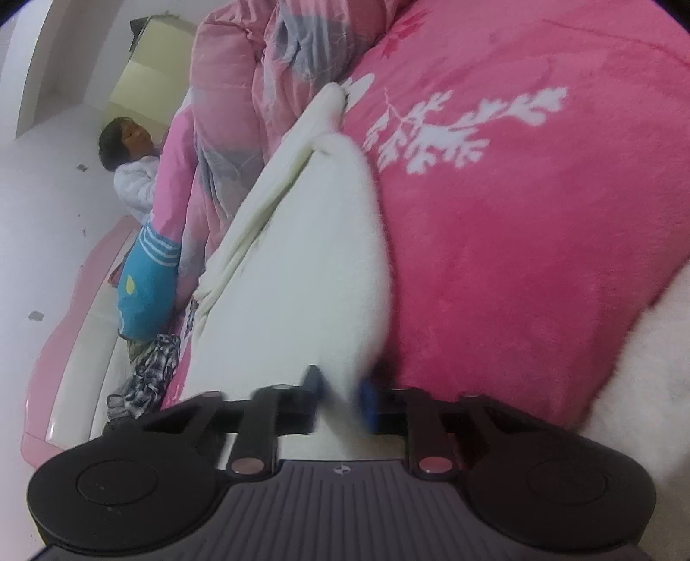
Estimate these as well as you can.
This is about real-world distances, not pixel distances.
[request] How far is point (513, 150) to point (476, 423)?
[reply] It comes to 11.6 cm.
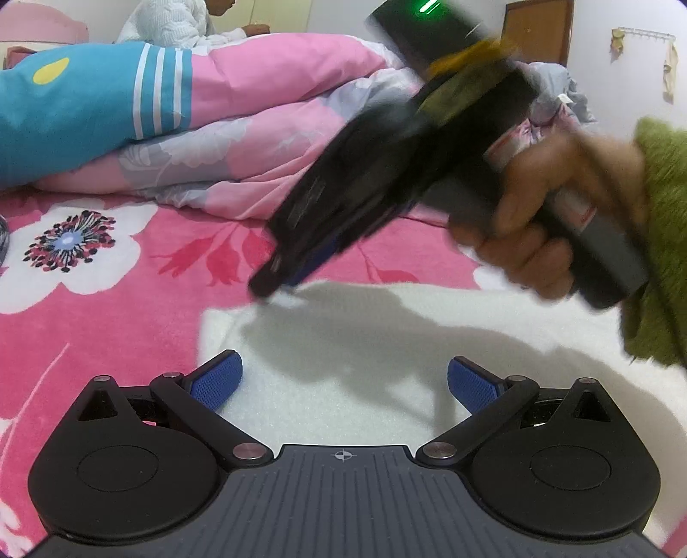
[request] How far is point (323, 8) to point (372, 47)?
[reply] It comes to 191.8 cm.
